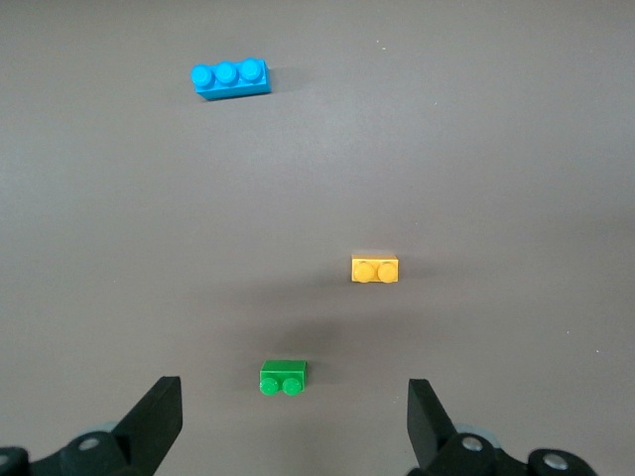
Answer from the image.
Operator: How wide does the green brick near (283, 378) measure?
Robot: 0.065 meters.
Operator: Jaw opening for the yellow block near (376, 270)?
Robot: 0.033 meters.
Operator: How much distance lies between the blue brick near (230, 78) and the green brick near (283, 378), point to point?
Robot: 0.407 meters.
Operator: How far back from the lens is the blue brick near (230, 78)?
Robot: 0.481 meters.
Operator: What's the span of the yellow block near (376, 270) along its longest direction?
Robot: 0.062 meters.
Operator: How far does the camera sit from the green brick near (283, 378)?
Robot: 0.543 meters.
